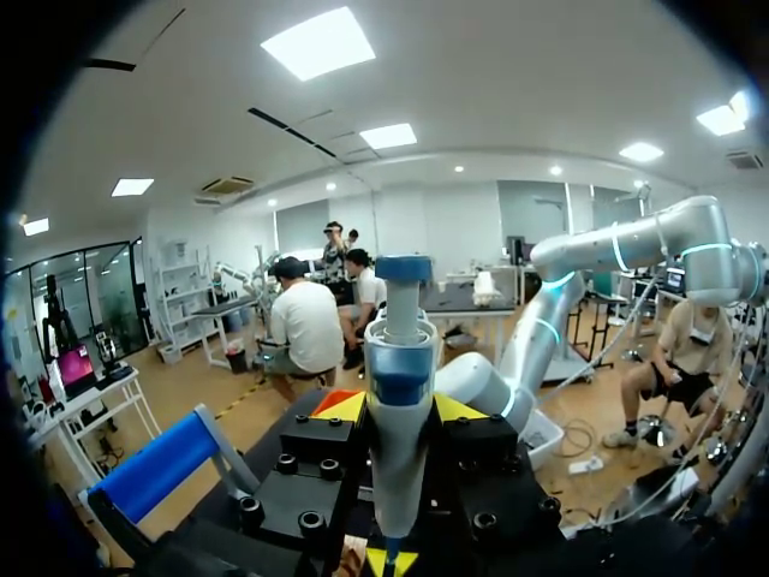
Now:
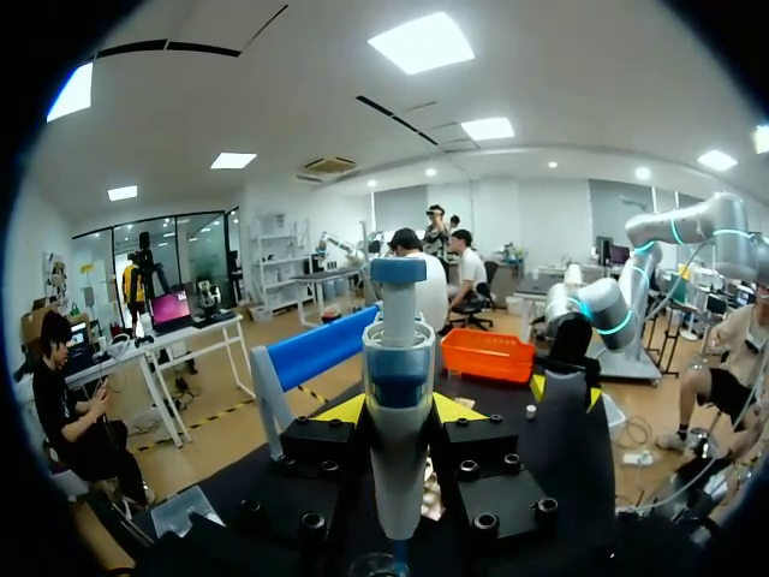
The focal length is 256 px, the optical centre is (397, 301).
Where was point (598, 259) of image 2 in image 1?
[510, 258]
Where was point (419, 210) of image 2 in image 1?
[320, 228]
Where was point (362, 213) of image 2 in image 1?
[263, 234]
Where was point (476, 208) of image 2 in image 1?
[379, 220]
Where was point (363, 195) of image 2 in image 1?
[264, 215]
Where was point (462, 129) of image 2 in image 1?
[361, 138]
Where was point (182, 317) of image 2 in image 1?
[86, 376]
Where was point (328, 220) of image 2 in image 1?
[230, 245]
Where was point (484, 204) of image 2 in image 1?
[388, 216]
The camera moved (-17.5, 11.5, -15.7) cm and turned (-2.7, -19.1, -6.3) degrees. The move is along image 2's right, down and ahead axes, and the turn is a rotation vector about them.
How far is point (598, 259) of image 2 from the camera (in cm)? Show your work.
Same point in image 1: (510, 258)
Lens distortion: too large to triangulate
Estimated depth ≈ 381.7 cm
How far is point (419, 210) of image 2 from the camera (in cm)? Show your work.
Same point in image 1: (320, 228)
Lens distortion: small
With the camera's turn undone = (320, 228) rotated by (2.7, 19.1, 6.3) degrees = (416, 214)
Parallax in y = 214 - 210 = 4 px, too small to triangulate
Estimated depth ≈ 570.5 cm
